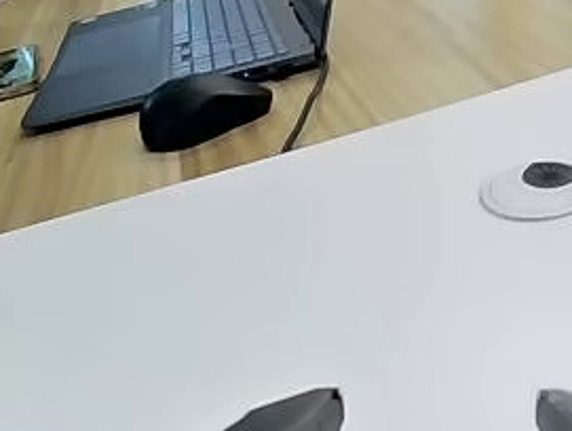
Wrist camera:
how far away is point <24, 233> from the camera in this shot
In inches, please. Approx. 15.9 in.
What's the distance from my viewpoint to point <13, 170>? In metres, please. Approx. 0.519 m.
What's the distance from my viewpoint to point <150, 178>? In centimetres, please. Approx. 45.6 cm.
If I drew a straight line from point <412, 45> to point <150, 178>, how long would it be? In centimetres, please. Approx. 23.3 cm.
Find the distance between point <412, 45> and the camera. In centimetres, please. Approx. 53.5 cm.
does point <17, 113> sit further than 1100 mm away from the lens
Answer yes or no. No.
